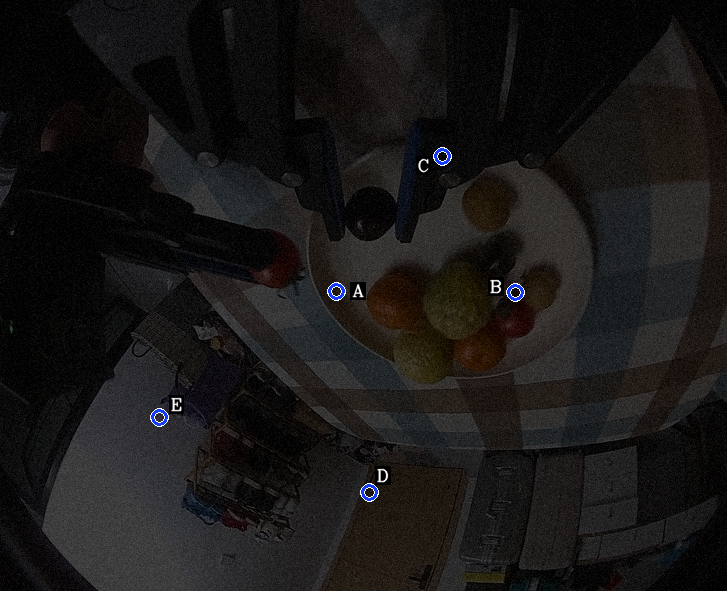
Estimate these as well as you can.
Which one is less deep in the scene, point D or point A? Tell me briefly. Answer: Point A is closer to the camera.
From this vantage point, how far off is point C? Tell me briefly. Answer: Looks like 7.4 cm.
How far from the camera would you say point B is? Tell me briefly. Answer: I'd say 18.3 cm.
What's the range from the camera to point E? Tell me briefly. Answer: 115.3 cm.
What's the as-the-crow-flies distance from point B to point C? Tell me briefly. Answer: My estimate is 14.1 cm.
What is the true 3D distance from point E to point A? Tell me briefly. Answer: approx 161.7 cm
